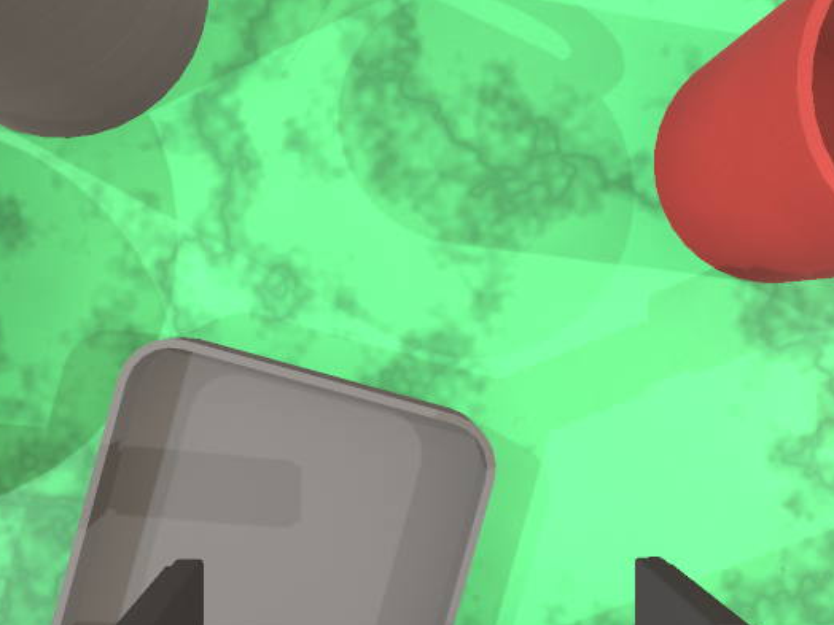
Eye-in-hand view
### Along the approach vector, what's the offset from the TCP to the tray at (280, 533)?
2.6 in ahead.

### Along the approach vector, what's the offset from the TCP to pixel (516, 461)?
2.7 in ahead.

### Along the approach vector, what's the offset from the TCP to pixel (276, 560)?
2.6 in ahead.

